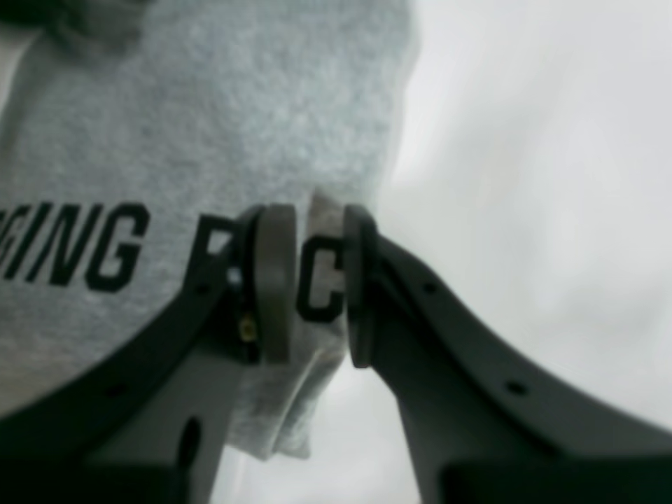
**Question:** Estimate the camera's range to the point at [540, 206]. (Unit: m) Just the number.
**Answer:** 0.166

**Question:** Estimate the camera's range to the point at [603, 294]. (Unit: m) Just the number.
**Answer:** 0.155

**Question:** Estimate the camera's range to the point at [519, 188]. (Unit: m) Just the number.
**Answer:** 0.168

